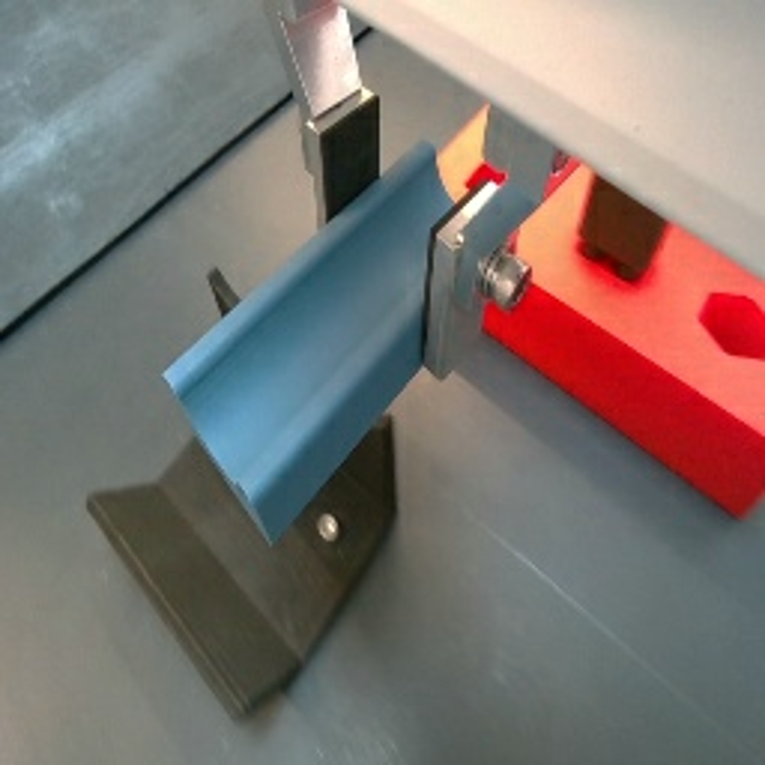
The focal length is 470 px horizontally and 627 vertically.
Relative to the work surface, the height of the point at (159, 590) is 3.7 centimetres.
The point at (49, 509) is 0.0 centimetres above the work surface.
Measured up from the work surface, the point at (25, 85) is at 7.7 centimetres.
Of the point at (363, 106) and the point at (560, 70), the point at (363, 106) is lower.
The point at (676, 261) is 5.0 centimetres above the work surface.
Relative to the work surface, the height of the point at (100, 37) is 7.7 centimetres.
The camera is 24.3 centimetres above the work surface.
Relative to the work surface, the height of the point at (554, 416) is 0.0 centimetres.
